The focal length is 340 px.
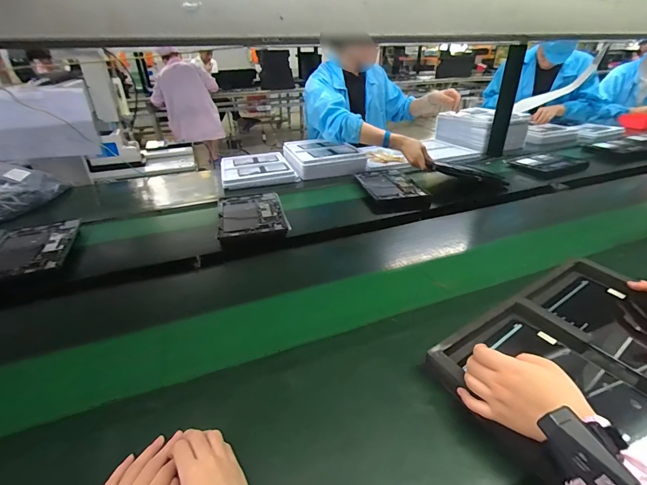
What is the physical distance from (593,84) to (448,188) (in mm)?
1270

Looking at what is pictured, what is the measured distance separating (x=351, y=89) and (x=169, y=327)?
46.71 inches

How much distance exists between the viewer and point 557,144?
1.44m

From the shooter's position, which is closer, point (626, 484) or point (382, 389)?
point (626, 484)

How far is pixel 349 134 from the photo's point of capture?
47.10 inches

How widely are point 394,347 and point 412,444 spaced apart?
12.7 cm

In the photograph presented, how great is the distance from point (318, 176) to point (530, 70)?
4.157ft

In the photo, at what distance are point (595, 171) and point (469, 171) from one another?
519 mm

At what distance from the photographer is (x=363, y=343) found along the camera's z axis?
0.50 meters

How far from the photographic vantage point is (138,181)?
4.340 ft

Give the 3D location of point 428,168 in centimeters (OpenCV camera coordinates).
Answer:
(33.4, -23.6, 108.8)

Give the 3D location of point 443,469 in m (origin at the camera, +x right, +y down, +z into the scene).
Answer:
(0.136, 0.257, 0.388)

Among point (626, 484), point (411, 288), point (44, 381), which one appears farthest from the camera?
point (411, 288)

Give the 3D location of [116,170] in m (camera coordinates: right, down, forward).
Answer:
(-0.804, -0.279, 1.329)

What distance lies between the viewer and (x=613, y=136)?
59.21 inches

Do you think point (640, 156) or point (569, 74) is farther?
point (569, 74)

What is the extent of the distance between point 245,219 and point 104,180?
0.77 metres

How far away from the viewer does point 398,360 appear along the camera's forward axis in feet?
1.59

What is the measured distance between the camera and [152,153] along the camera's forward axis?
5.273 feet

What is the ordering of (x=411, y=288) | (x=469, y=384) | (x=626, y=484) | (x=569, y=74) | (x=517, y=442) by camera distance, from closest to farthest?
(x=626, y=484)
(x=517, y=442)
(x=469, y=384)
(x=411, y=288)
(x=569, y=74)

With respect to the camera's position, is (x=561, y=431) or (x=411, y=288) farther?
(x=411, y=288)

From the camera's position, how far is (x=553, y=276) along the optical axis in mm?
614

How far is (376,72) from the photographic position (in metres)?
1.42
